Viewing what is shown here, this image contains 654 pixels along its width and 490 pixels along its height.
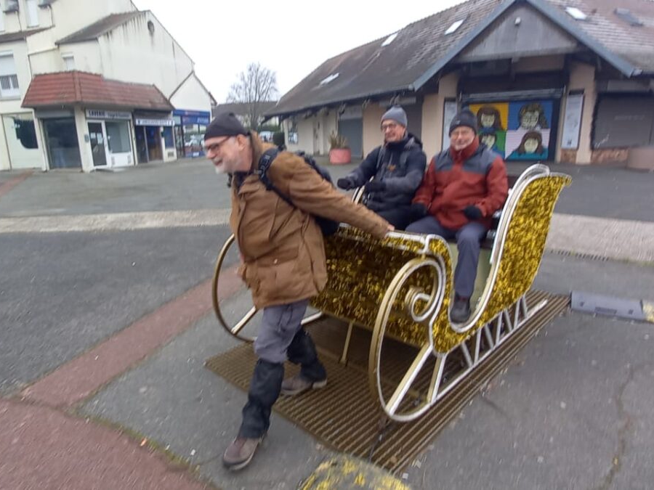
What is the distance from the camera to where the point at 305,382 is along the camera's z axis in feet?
9.61

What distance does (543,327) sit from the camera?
3787 mm

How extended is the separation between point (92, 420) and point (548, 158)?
16.6 metres

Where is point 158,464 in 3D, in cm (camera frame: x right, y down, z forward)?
(-85, 111, 231)

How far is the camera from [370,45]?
24614mm

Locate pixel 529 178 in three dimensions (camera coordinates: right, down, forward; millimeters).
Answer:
(1291, -423, 3074)

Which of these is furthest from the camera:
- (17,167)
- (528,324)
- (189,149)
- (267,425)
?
(189,149)

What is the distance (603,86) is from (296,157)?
1562 cm

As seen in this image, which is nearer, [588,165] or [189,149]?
[588,165]

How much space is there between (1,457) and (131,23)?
2586cm

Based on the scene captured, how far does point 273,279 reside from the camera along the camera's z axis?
2325mm

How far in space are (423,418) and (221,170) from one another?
1749 mm

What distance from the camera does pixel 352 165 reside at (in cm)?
1883

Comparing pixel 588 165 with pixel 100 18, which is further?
pixel 100 18

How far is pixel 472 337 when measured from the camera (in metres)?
3.34

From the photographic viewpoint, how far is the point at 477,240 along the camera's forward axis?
10.0 ft

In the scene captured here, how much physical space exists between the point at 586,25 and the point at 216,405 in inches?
667

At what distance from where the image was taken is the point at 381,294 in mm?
2955

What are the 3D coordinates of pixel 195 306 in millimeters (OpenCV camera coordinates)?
(-1242, 581, 4345)

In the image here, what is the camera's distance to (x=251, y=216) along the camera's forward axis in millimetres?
2290

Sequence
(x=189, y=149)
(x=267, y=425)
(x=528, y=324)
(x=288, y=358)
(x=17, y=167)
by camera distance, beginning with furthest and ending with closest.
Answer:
(x=189, y=149)
(x=17, y=167)
(x=528, y=324)
(x=288, y=358)
(x=267, y=425)

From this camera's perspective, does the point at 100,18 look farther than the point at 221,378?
Yes

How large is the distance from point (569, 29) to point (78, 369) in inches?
575
